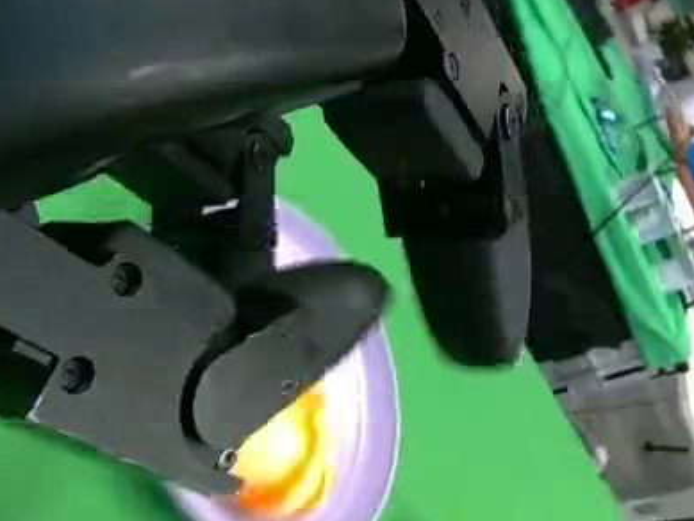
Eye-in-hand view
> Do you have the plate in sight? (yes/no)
Yes
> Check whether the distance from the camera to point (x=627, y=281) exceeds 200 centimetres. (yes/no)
No
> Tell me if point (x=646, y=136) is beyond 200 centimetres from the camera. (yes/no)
No
